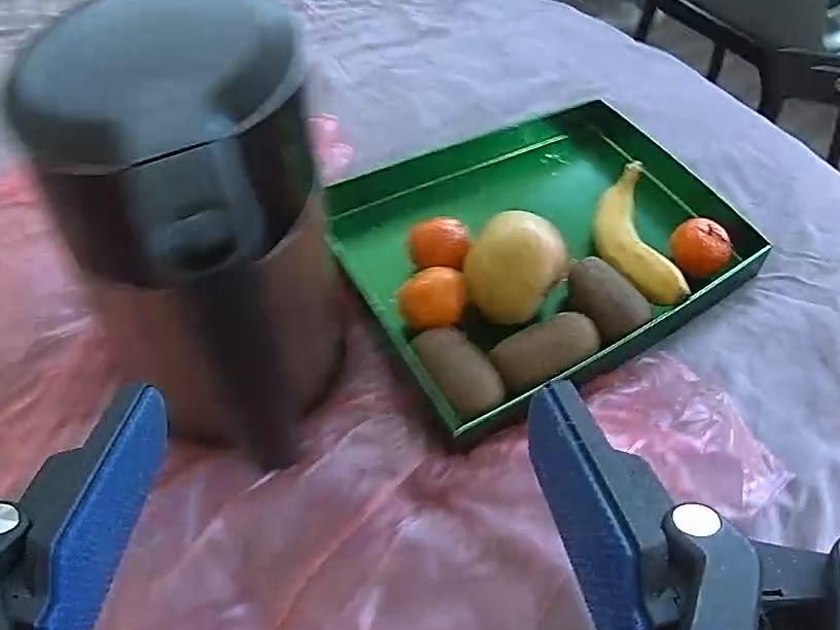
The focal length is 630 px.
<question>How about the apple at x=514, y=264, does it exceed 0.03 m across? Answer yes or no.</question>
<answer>Yes</answer>
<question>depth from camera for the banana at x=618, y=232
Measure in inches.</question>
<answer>About 16.6 in</answer>
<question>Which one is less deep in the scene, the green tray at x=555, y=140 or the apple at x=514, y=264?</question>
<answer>The apple</answer>
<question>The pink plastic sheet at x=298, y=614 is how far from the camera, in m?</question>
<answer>About 0.270 m</answer>
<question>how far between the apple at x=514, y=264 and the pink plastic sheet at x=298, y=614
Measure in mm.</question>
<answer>About 238 mm</answer>
